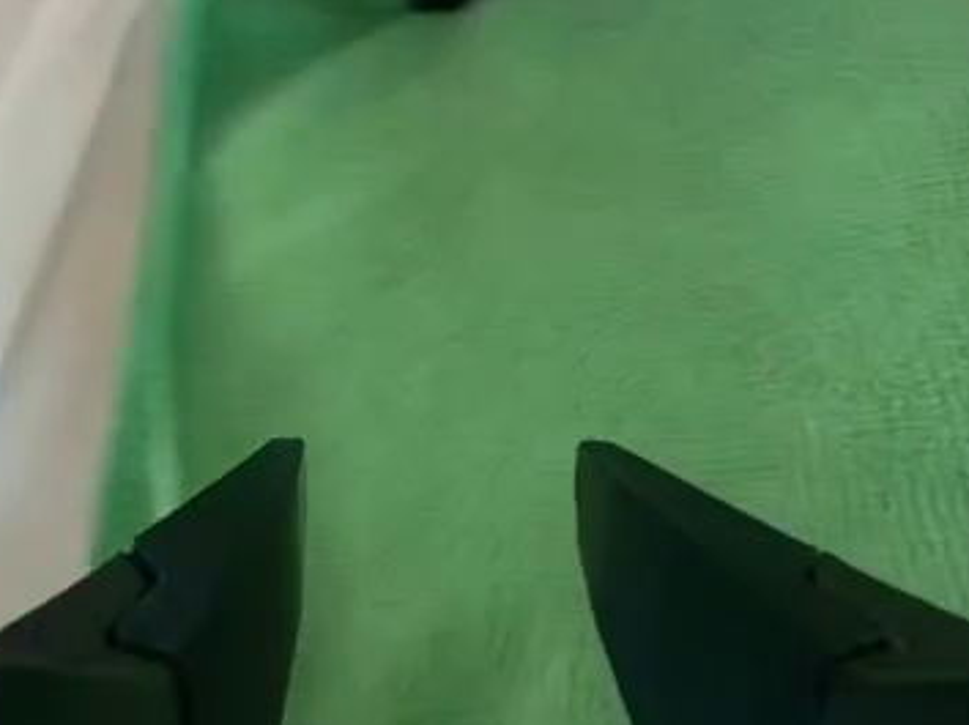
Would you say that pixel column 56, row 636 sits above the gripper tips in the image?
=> No.
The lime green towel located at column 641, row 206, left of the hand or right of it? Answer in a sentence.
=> Compared with the jaws, the lime green towel located at column 641, row 206 is off to the right.
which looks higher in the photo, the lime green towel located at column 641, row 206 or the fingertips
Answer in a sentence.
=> The lime green towel located at column 641, row 206 is higher in the photo.
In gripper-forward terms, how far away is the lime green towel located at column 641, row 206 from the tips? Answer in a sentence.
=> For the fingertips to be even with the lime green towel located at column 641, row 206, the arm must advance 5.6 cm.
